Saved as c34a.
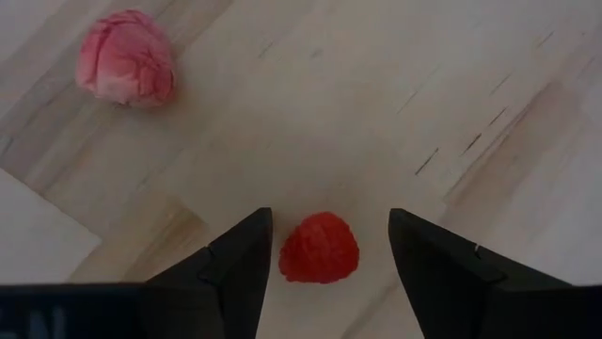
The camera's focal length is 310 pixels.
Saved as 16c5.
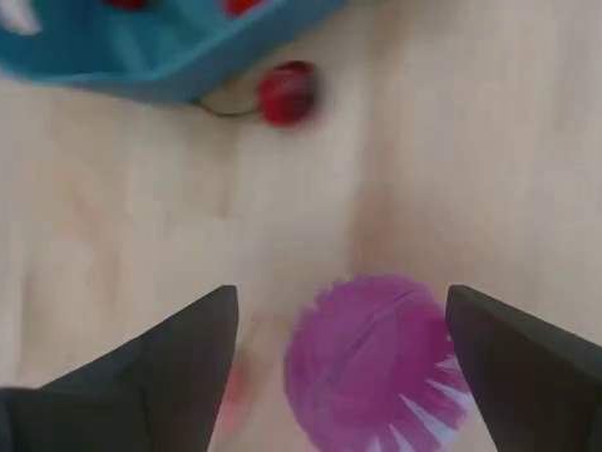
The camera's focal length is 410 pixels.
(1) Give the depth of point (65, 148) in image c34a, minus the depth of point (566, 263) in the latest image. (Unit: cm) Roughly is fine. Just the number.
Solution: -4
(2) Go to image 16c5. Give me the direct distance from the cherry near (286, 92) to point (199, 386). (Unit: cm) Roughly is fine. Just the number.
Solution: 9
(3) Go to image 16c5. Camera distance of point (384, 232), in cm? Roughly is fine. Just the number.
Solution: 15
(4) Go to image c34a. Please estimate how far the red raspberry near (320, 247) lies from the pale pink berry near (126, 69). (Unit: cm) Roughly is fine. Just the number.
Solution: 8
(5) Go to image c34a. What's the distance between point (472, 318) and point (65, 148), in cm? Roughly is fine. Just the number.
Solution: 12
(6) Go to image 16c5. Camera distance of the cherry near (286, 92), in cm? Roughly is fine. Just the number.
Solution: 13
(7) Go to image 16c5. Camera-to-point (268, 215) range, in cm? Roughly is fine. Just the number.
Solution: 15
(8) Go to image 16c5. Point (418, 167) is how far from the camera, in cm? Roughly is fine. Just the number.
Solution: 14
